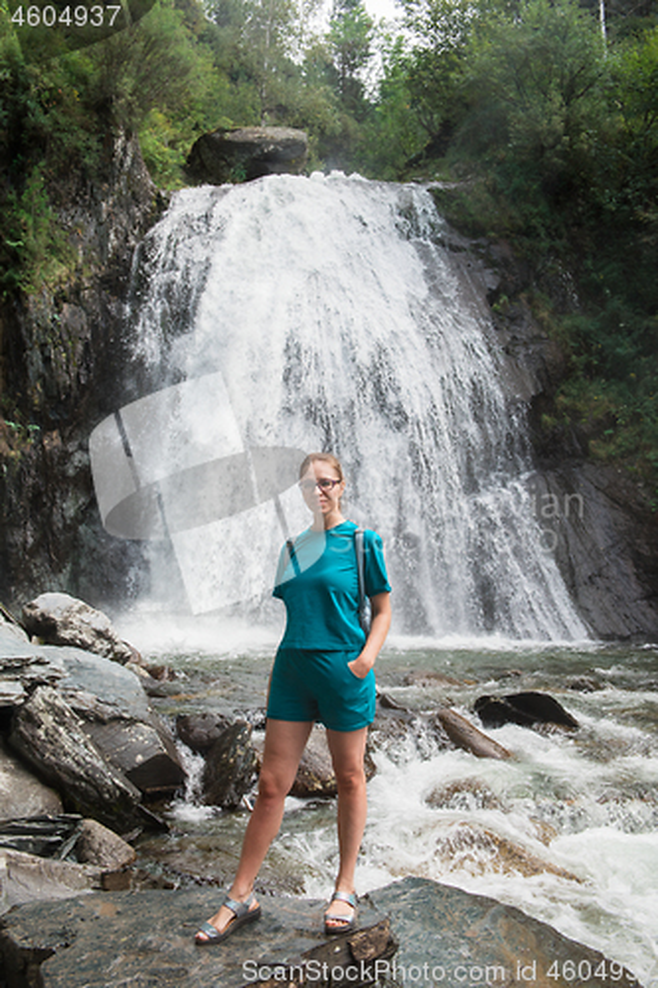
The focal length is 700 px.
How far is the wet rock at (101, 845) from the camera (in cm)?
370.1
